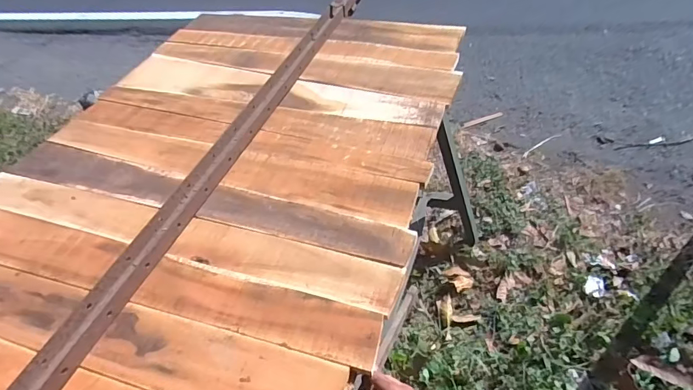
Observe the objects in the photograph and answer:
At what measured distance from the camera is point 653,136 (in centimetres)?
227.7

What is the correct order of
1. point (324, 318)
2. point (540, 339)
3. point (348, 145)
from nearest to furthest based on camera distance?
point (324, 318) → point (348, 145) → point (540, 339)

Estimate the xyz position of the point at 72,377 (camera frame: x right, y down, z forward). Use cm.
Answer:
(-43.8, 29.1, 66.6)

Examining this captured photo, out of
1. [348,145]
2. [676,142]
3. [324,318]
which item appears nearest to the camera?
[324,318]

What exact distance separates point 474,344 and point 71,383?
1166 mm

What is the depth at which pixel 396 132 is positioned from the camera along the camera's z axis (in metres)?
1.021

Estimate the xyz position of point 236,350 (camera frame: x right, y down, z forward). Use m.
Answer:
(-0.176, 0.249, 0.669)

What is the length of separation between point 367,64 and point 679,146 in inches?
76.49

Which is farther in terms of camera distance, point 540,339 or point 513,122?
point 513,122

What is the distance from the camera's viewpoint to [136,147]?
109.7 centimetres

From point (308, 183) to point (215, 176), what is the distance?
0.217 metres

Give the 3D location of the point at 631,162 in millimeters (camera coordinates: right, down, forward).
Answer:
(1483, -169, 2167)

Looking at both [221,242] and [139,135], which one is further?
[139,135]

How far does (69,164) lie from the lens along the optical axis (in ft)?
3.552

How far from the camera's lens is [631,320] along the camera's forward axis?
1.368m

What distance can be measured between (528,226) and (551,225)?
0.301ft

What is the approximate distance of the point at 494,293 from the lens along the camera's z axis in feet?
5.100

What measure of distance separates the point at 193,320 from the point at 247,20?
125.6 centimetres

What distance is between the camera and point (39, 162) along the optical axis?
110.0cm

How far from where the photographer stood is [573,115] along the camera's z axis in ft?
8.038

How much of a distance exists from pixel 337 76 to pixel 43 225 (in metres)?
0.831

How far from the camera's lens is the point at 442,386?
1.293 meters

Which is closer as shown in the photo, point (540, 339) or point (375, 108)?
point (375, 108)
